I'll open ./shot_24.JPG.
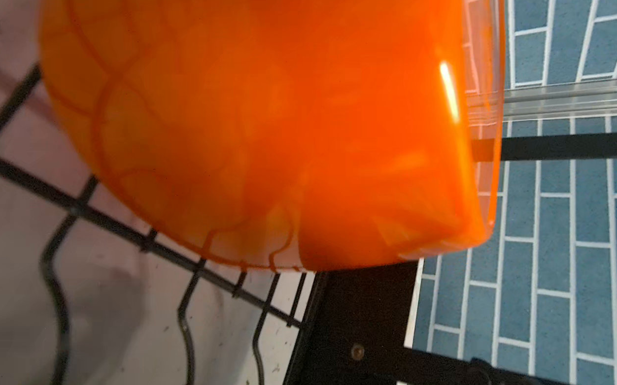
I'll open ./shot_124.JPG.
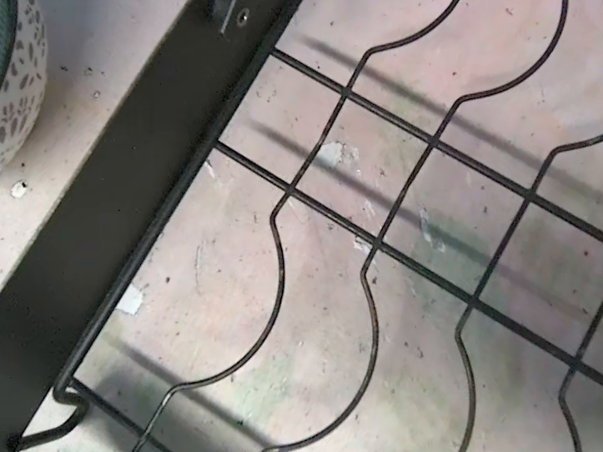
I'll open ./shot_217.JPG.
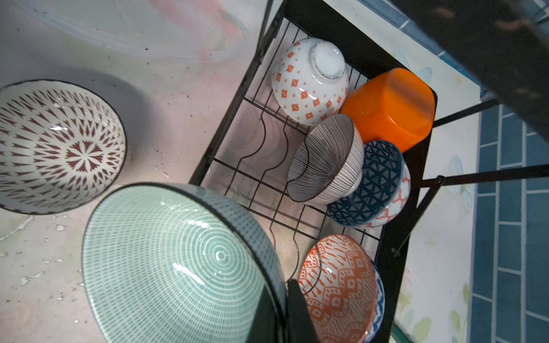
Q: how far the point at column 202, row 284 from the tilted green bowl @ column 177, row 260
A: Best guess: 2.3cm.
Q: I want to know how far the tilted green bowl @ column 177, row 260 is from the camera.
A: 13.0cm.
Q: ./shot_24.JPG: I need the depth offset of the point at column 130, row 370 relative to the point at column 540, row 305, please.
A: -25.6cm.
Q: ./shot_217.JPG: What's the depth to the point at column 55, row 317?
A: Estimated at 20.1cm.
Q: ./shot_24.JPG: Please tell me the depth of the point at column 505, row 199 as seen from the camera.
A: Looks like 44.4cm.
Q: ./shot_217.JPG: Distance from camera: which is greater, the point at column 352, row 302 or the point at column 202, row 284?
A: Looks like the point at column 352, row 302.
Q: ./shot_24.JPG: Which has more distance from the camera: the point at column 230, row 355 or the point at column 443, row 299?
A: The point at column 443, row 299 is further away.
